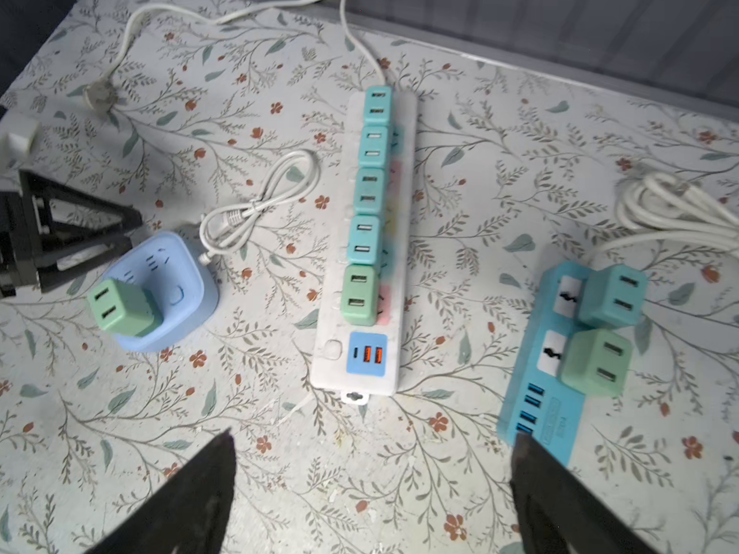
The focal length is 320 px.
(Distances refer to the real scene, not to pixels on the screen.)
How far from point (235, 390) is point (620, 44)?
551 mm

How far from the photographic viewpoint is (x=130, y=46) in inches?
18.01

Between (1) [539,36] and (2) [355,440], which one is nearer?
(2) [355,440]

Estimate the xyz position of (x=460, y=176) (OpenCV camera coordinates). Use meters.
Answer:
(0.101, -0.105, 0.354)

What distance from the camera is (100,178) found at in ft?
1.32

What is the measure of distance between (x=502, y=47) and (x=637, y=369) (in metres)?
0.39

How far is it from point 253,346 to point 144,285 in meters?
0.12

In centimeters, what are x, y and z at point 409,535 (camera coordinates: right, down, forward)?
(3.4, 20.4, 27.5)

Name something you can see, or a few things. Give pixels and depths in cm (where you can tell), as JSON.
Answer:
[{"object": "white power strip", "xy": [329, 371], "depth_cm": 28.6}, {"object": "small looped cord", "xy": [260, 202]}, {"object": "blue strip", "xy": [542, 415], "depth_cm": 26.0}]

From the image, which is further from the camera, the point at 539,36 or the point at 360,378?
the point at 539,36

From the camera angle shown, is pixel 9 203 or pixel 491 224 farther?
pixel 491 224

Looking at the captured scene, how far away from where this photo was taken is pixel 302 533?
283 millimetres

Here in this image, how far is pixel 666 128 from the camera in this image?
1.126ft

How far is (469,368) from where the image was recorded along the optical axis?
0.30m

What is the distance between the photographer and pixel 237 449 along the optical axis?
30.6 cm

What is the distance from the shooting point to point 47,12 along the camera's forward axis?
19.55 inches

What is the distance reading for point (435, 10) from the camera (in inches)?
16.20

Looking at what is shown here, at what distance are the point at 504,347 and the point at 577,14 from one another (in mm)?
358
